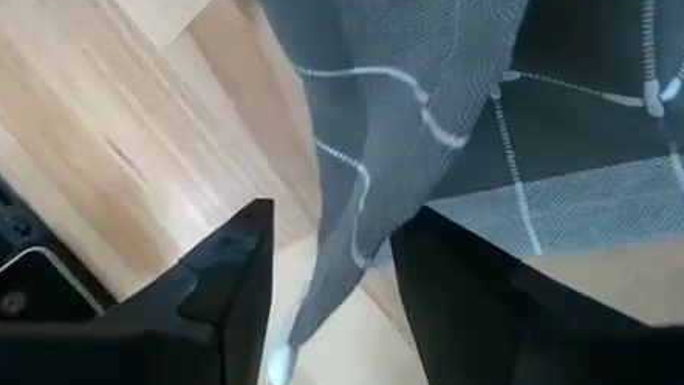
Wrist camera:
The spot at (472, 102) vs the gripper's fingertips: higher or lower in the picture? higher
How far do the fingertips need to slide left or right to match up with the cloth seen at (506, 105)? right 39 mm
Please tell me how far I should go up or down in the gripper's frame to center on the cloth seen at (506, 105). up 22 mm
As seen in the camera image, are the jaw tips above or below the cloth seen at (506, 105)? below
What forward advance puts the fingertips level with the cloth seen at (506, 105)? approximately 16 mm
